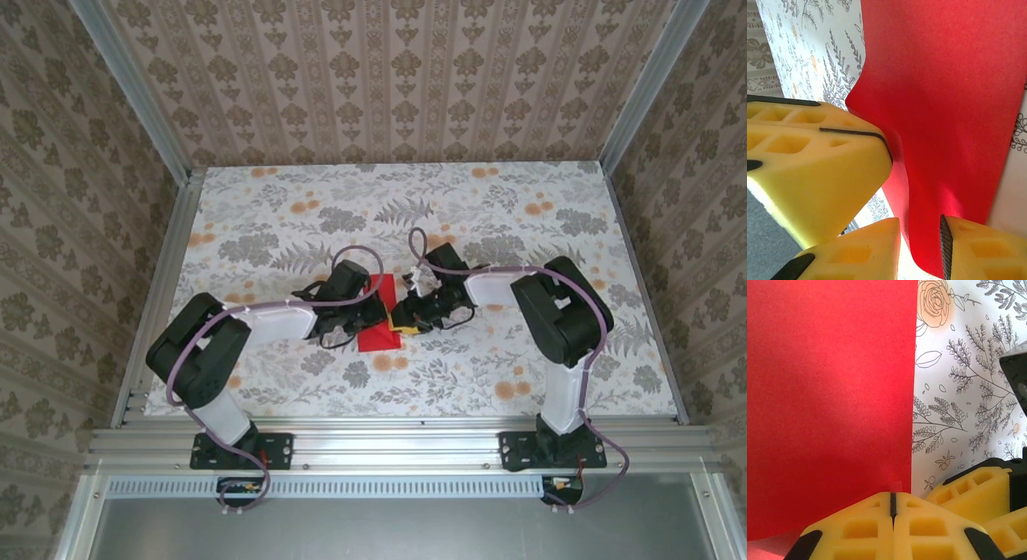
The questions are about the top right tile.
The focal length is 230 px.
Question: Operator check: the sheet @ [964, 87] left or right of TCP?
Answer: Right

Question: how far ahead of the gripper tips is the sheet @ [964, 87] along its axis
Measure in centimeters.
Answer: 0.6 cm

